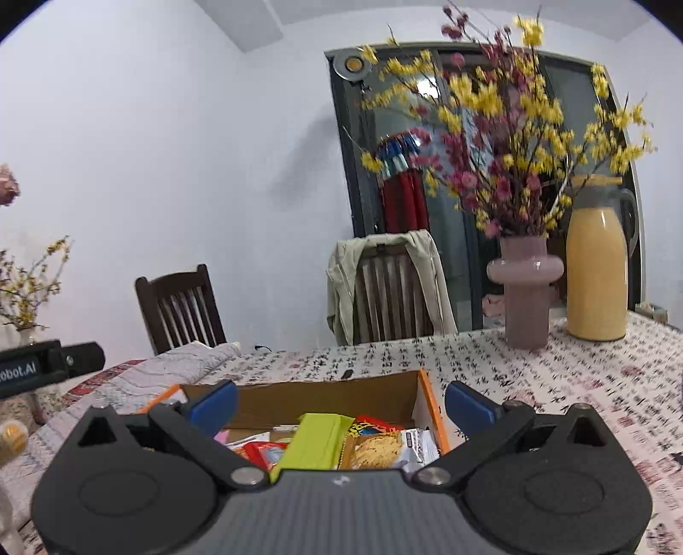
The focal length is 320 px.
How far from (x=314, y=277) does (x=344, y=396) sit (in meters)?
1.665

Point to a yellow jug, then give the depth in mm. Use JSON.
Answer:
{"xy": [598, 273], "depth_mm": 442}

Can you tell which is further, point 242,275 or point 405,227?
point 242,275

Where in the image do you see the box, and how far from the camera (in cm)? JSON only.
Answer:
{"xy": [324, 397], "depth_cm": 36.9}

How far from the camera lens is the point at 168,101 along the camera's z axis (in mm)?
1009

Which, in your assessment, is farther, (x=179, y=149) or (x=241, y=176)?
(x=241, y=176)

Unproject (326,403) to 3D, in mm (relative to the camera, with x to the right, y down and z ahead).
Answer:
(-20, 115, 370)

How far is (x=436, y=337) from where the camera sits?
2.167 feet

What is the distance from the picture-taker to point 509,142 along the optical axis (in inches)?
17.16

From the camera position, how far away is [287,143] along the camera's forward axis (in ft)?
6.025

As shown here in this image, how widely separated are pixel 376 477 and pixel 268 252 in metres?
1.966

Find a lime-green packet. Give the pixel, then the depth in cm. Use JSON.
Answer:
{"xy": [318, 439], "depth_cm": 23.5}

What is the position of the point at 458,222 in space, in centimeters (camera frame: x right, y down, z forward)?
(81.0, -60.0, 206.1)

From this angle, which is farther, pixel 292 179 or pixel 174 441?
pixel 292 179

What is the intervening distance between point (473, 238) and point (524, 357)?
1.663 m

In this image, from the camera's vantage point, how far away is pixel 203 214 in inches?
51.95

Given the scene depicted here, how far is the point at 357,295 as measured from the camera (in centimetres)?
143.3

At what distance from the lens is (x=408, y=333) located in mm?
1420

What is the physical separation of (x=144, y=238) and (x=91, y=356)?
0.991 m

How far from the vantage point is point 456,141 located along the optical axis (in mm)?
464
